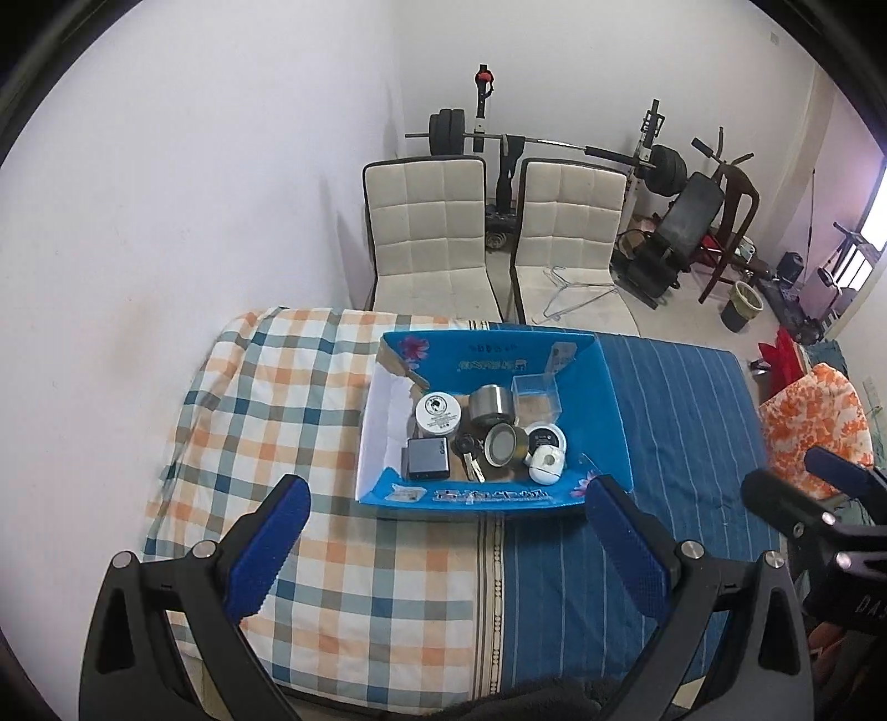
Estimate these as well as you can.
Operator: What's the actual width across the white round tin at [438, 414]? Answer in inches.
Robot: 2.6
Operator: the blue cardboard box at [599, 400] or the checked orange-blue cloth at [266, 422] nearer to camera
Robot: blue cardboard box
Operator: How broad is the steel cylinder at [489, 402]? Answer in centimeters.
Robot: 6.5
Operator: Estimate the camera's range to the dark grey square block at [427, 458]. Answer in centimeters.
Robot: 46.0
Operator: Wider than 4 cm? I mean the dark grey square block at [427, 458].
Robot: yes
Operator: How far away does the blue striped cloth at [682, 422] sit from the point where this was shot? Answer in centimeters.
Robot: 51.4
